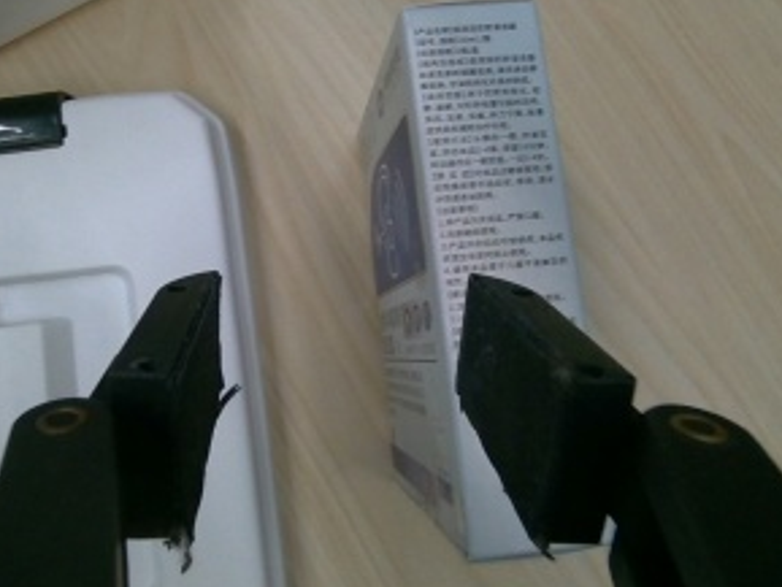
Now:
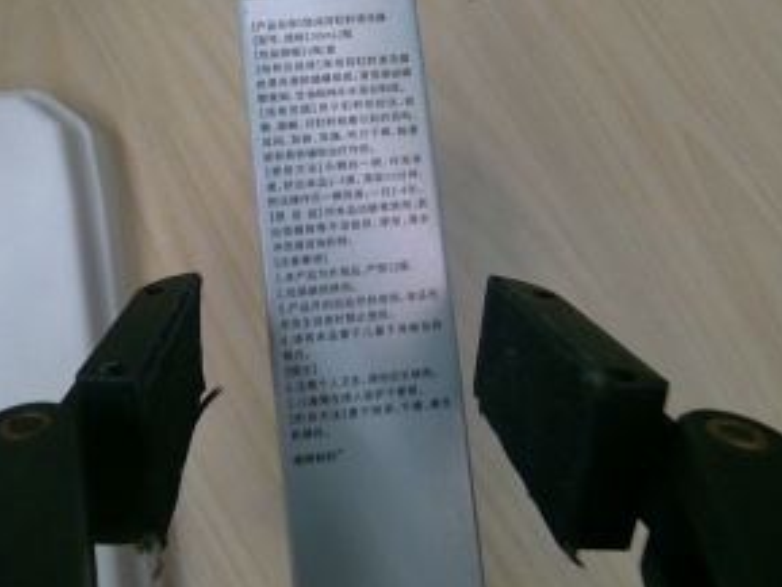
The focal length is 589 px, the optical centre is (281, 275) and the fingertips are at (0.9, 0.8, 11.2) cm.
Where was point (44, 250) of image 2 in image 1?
[193, 223]
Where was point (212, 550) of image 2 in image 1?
[322, 491]
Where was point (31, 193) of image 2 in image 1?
[181, 175]
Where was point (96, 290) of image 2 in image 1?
[233, 260]
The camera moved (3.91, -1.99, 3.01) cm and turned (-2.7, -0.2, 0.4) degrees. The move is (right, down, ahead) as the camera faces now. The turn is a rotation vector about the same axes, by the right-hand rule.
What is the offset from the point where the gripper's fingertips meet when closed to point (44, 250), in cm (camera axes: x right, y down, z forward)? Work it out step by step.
In image 1: (193, 223)
Lens distortion: small
Corrected for the turn = (193, 223) rotated by (2.7, 0.2, -0.4) degrees = (194, 196)
Disparity in x = 194 − 44 = 150 px
Pixels from centre = 194 − 281 = -87 px
Depth = (focal length × move right − pixels from centre × move ahead) / disparity = (589 × 3.91 − (-87) × 3.01) / 150 = (2302.99 − (-261.87)) / 150 = 2564.86 / 150 = 17.1 cm
Right of the camera = (x − centre x) × depth / focal length = (44 − 281) × 17.1 / 589 = -6.9 cm
Down from the camera = (y − centre y) × depth / focal length = (250 − 275) × 17.1 / 589 = -0.7 cm
Offset = (right, down, depth) − fingertips = (-6.9, -0.7, 17.1) − (0.9, 0.8, 11.2) = (-7.8, -1.5, 5.9) cm
Would closing now pinch that exact spot? no
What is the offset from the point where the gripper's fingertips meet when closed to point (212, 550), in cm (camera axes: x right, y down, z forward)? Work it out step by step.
In image 1: (322, 491)
Lens distortion: small
Corrected for the turn = (322, 491) rotated by (2.7, 0.2, -0.4) degrees = (325, 460)
Disparity in x = 325 − 212 = 113 px
Pixels from centre = 325 − 281 = 44 px
Depth = (focal length × move right − pixels from centre × move ahead) / disparity = (589 × 3.91 − 44 × 3.01) / 113 = (2302.99 − 132.44) / 113 = 2170.55 / 113 = 19.2 cm
Right of the camera = (x − centre x) × depth / focal length = (212 − 281) × 19.2 / 589 = -2.2 cm
Down from the camera = (y − centre y) × depth / focal length = (550 − 275) × 19.2 / 589 = 9.0 cm
Offset = (right, down, depth) − fingertips = (-2.2, 9.0, 19.2) − (0.9, 0.8, 11.2) = (-3.1, 8.2, 8.0) cm
Would closing now pinch that exact spot? no
